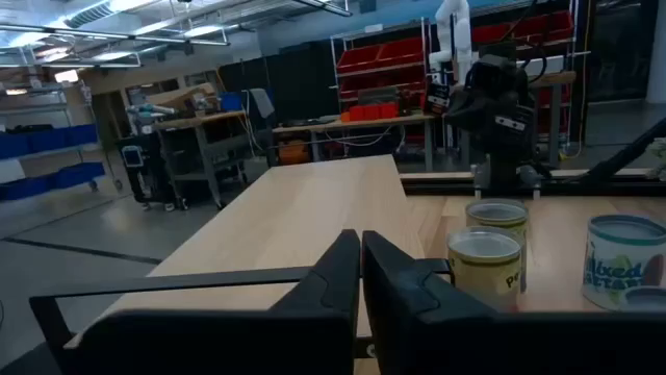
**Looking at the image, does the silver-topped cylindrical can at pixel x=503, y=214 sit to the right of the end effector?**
yes

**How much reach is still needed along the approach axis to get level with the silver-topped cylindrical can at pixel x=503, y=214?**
roughly 25.2 centimeters

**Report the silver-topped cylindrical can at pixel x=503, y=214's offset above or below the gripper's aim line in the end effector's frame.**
down 9.9 centimeters

